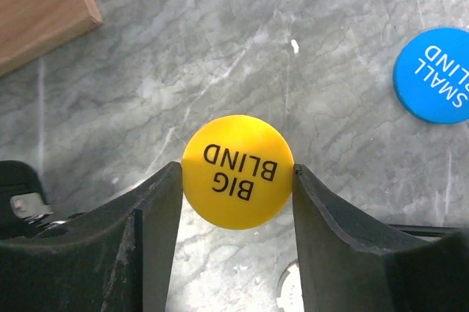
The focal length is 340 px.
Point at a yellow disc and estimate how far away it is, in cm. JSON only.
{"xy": [236, 157], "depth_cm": 14.6}
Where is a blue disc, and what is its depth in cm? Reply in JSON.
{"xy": [444, 74], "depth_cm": 17.5}
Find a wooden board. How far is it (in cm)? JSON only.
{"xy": [1, 1], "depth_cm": 20.0}
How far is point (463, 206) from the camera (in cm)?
17.6
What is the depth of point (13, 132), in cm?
21.0
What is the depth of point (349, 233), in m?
0.074
